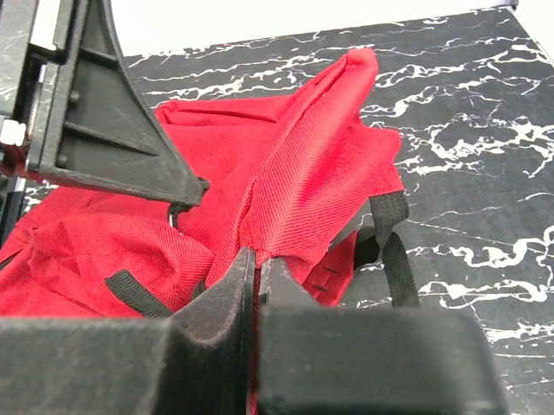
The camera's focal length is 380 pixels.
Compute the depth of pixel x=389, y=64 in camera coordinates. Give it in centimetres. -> 53 centimetres.
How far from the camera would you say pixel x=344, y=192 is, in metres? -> 0.16 metres.
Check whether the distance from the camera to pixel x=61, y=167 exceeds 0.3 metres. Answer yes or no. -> No.
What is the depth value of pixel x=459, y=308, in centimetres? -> 35 centimetres.
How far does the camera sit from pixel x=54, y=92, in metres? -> 0.15 metres.
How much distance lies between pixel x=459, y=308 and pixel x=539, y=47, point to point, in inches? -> 17 inches.
